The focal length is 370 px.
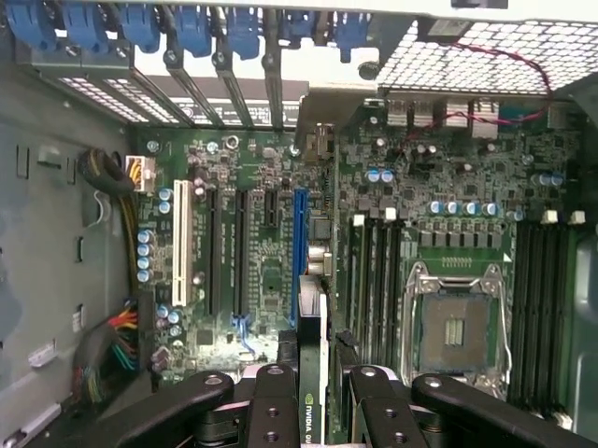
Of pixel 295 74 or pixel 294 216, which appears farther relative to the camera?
pixel 294 216

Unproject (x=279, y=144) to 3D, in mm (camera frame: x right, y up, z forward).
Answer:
(-13, 60, 262)

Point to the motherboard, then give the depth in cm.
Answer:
(252, 149), 26.2 cm

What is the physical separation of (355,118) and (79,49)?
0.170 metres

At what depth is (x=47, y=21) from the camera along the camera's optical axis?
139 mm

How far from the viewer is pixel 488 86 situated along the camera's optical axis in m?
0.215

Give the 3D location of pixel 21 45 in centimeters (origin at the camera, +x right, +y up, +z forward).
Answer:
(-11.3, 7.5, 14.9)

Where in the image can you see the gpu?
[309,411]

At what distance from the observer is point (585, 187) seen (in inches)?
10.36

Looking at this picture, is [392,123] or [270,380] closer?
[270,380]

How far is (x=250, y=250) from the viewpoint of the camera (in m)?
0.264

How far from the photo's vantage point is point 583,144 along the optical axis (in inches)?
10.41

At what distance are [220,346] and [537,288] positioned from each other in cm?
23.6

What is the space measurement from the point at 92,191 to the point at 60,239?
4.0 cm

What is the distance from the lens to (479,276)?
26.7cm

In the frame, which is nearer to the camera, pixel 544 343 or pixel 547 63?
pixel 547 63

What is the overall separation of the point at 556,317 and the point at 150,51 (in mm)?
310

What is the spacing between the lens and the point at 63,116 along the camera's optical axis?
0.184 metres

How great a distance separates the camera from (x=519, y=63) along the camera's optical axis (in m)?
0.180
